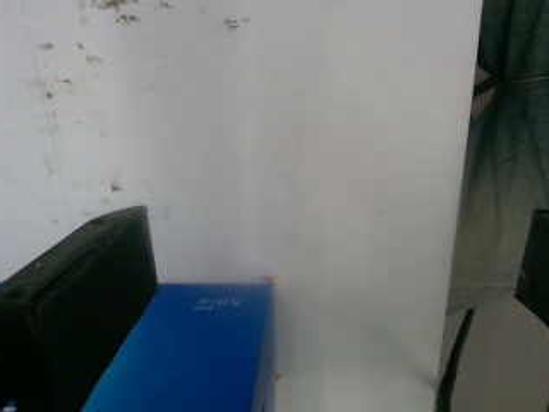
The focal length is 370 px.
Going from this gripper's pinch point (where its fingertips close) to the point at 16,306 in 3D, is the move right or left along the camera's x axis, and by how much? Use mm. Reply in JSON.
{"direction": "left", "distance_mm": 56}

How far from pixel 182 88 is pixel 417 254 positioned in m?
0.213

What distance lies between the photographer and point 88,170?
28.3 cm

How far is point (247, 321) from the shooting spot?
25.3 cm

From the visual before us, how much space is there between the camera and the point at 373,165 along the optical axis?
267 mm

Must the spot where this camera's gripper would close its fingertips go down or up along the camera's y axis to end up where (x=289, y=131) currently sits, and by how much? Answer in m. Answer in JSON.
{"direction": "up", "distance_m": 0.060}

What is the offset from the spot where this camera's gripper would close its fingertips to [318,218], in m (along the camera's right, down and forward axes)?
(0.016, 0.002, 0.169)

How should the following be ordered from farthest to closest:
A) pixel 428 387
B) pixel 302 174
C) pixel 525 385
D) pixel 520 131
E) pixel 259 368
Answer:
pixel 525 385 → pixel 520 131 → pixel 428 387 → pixel 302 174 → pixel 259 368

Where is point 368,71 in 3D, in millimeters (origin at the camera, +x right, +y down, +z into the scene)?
(63, -91, 248)

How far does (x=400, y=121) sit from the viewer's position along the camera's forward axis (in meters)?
0.256

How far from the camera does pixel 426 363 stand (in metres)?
0.314

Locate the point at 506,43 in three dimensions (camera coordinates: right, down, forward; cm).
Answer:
(23.7, -16.5, 36.2)

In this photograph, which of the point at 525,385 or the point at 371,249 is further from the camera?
the point at 525,385

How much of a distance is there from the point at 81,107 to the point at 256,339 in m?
0.200

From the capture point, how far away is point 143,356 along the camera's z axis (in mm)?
226

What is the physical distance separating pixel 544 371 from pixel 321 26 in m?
1.290

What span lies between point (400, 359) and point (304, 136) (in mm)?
209

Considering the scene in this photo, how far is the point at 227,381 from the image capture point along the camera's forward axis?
0.204 m

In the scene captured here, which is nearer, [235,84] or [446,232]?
[235,84]

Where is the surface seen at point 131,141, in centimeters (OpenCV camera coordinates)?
(-10.3, -4.6, 27.4)

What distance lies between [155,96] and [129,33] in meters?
0.043

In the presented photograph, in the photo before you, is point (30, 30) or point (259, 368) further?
point (30, 30)

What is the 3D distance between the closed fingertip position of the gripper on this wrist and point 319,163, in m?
0.162

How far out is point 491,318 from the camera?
1.018 m

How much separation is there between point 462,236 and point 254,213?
0.261 meters

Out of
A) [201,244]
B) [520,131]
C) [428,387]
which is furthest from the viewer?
[520,131]

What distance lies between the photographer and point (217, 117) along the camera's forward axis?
26.5 centimetres
